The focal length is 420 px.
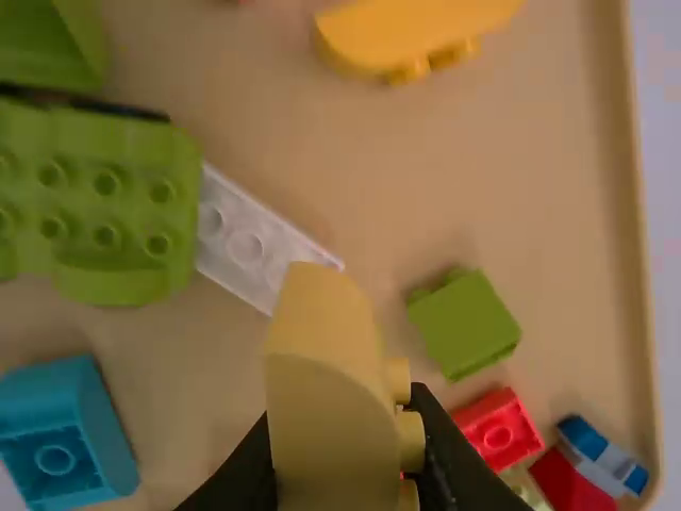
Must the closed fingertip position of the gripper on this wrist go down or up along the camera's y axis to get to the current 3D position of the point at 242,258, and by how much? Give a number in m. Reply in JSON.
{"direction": "up", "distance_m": 0.035}

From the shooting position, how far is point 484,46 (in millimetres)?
145

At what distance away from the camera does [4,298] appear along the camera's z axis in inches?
6.17

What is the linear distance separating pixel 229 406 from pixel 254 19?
0.151 meters

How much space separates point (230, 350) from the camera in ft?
0.564

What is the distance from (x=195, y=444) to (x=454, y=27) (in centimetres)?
18.9

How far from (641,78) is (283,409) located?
0.176 metres

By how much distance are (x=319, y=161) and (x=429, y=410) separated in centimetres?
10.1

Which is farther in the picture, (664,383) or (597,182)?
(664,383)

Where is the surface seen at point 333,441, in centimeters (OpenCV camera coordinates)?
(-0.3, 2.8, 6.5)

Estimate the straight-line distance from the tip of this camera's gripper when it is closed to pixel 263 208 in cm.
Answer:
7.8

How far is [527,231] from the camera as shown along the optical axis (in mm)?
168

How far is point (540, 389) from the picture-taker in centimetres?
19.2

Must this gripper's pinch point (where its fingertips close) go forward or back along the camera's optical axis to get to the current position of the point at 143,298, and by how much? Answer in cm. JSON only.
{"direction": "forward", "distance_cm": 3.5}

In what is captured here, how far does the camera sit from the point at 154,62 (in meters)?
0.138

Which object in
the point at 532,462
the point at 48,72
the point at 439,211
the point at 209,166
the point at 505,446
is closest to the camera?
the point at 48,72

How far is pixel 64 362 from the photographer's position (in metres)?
0.159

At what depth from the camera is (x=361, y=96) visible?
147 millimetres

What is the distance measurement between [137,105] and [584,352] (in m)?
0.209

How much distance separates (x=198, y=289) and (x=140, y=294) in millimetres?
34

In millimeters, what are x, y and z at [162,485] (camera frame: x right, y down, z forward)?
(-86, 104, 188)

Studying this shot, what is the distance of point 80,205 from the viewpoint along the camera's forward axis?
0.123 m

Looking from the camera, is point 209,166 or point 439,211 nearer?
point 209,166

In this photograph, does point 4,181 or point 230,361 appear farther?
point 230,361

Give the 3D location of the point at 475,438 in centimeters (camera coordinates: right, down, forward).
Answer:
(5.5, 7.9, 18.3)

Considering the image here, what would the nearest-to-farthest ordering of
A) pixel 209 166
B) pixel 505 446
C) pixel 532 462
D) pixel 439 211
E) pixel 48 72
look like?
pixel 48 72
pixel 209 166
pixel 439 211
pixel 505 446
pixel 532 462

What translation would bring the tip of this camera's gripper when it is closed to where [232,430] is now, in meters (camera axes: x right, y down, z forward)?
(-0.052, 0.041, 0.088)
